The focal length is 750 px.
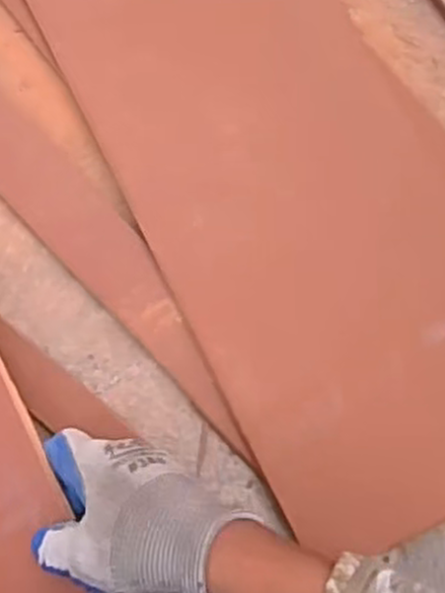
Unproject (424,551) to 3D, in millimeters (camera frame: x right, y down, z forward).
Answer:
(141, 177, 583)

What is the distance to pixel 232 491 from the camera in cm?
57.5

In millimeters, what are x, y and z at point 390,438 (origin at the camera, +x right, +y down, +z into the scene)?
(118, 98, 570)

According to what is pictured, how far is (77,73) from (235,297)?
20.8 cm

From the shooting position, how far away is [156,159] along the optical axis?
1.813 ft

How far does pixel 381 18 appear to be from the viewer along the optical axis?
0.582m

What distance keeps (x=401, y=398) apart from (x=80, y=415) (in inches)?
9.12

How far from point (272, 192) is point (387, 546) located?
0.845 ft

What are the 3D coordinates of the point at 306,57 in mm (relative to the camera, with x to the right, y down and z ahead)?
(63, -180, 551)

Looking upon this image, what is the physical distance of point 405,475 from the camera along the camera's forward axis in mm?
565

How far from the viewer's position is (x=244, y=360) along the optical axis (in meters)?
0.565

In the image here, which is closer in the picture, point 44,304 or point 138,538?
point 138,538

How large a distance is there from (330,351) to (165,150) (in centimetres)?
19.3

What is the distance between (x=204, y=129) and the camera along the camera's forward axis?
555mm

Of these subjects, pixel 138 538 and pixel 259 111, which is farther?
pixel 259 111

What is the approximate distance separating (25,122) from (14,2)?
9.6 centimetres

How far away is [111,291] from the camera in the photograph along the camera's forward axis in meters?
0.561

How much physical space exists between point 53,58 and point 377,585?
40.8 centimetres

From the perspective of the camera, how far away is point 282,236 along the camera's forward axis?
57.1 cm

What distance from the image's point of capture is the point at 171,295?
55.5 centimetres
